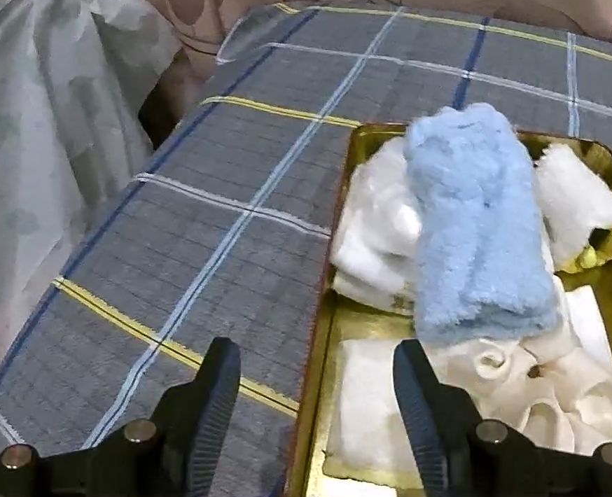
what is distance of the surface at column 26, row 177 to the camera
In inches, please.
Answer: 23.0 inches.
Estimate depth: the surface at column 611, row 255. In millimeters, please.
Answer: 218 millimeters.
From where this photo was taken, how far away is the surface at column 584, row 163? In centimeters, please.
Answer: 23.4 centimeters.
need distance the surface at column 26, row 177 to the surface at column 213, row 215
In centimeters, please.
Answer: 49.0 centimeters.
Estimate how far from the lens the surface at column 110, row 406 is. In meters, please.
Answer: 0.221 meters.
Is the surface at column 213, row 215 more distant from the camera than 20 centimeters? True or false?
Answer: True.
